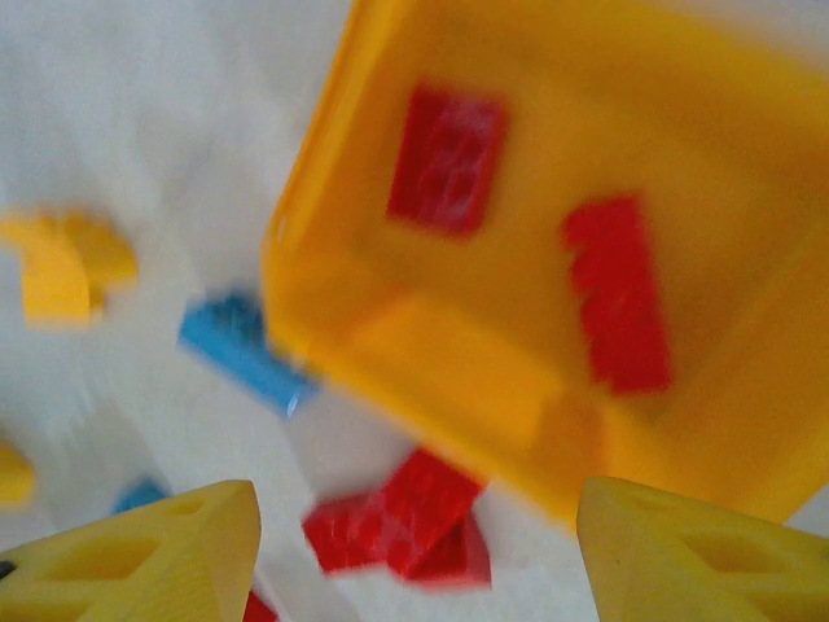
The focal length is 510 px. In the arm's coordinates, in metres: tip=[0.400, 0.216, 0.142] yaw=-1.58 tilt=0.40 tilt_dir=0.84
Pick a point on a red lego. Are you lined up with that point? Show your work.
Red lego: at (454, 135)
Spot straight below the gripper: (504, 344)
Error right in the image ≈ -0.018 m
Error up in the image ≈ 0.078 m
Image right, in the arm's axes = (cos(yaw), sin(yaw)) = (cos(-1.58), sin(-1.58)) = (-0.009, -1.000)
Image up, in the arm's axes = (-sin(yaw), cos(yaw)) = (1.000, -0.009)
Move = error right × image right + error up × image up = -0.018 × (-0.009, -1.000) + 0.078 × (1.000, -0.009) = (0.078, 0.017) m
Goal = tip + move = (0.400, 0.216) + (0.078, 0.017) = (0.478, 0.233) m
Distance to move = √(0.078² + 0.017²) = 0.080 m
Lined up (within 0.02 m)? 0.080 ≥ 0.02, so no
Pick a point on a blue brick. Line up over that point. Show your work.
Blue brick: at (223, 329)
Spot straight below the gripper: (504, 344)
Error right in the image ≈ -0.118 m
Error up in the image ≈ 0.004 m
Image right, in the arm's axes = (cos(yaw), sin(yaw)) = (cos(-1.58), sin(-1.58)) = (-0.009, -1.000)
Image up, in the arm's axes = (-sin(yaw), cos(yaw)) = (1.000, -0.009)
Move = error right × image right + error up × image up = -0.118 × (-0.009, -1.000) + 0.004 × (1.000, -0.009) = (0.005, 0.118) m
Goal = tip + move = (0.400, 0.216) + (0.005, 0.118) = (0.405, 0.334) m
Distance to move = √(0.005² + 0.118²) = 0.118 m
Lined up already (within 0.02 m)? 0.118 ≥ 0.02, so no
